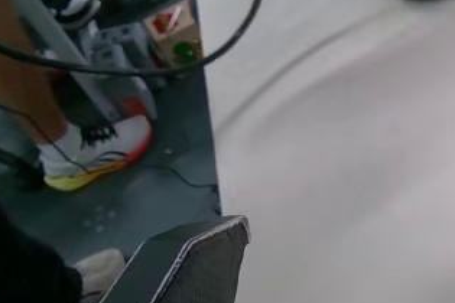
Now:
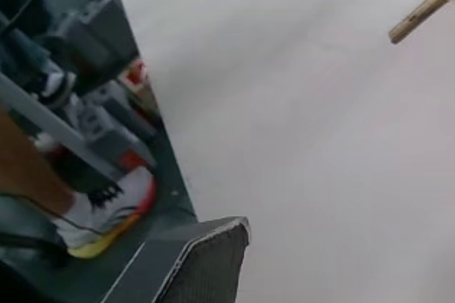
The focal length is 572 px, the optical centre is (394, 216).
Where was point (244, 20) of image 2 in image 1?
[331, 77]
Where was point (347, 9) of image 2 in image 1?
[438, 106]
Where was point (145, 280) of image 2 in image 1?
on the gripper
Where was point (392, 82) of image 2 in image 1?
out of view
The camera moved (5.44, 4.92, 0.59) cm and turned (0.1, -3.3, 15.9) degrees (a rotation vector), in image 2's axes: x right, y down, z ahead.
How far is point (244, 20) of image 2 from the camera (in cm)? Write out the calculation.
In image 1: (331, 77)
Lens distortion: small
Corrected for the turn = (331, 77) rotated by (-0.1, 3.3, -15.9) degrees = (329, 97)
Shift in x = 329 - 244 = 85 px
Pixels from centre = 329 - 394 = -65 px
Depth = (focal length * move right - pixels from centre * move ahead) / shift = (572 * 5.44 - (-65) * 0.59) / 85 = (3111.68 - (-38.35)) / 85 = 3150.03 / 85 = 37.1 cm
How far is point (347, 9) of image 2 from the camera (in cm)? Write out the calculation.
In image 1: (438, 106)
Lens distortion: small
Corrected for the turn = (438, 106) rotated by (-0.1, 3.3, -15.9) degrees = (439, 94)
Shift in x = 439 - 347 = 92 px
Pixels from centre = 439 - 394 = 45 px
Depth = (focal length * move right - pixels from centre * move ahead) / shift = (572 * 5.44 - 45 * 0.59) / 92 = (3111.68 - 26.55) / 92 = 3085.13 / 92 = 33.5 cm
